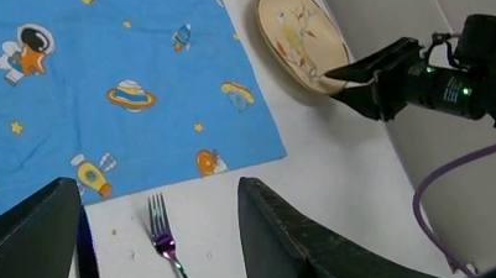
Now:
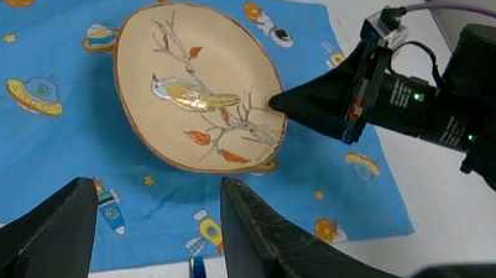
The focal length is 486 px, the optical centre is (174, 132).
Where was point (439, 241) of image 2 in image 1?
[308, 161]
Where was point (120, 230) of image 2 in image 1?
out of view
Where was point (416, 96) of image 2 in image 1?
moved
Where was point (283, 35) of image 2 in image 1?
out of view
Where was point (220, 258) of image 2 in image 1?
[104, 203]
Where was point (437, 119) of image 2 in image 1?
moved
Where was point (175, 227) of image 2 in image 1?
[50, 176]
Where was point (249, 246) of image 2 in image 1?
on the gripper
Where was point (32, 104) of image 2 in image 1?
out of view
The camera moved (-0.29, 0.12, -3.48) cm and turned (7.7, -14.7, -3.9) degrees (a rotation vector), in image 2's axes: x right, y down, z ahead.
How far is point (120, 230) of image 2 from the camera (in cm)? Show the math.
Same point in image 1: out of view, so can't triangulate
Estimated depth: about 43.2 cm
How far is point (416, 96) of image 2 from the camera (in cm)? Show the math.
Same point in image 1: it moved, so can't triangulate
Estimated depth: about 47.6 cm
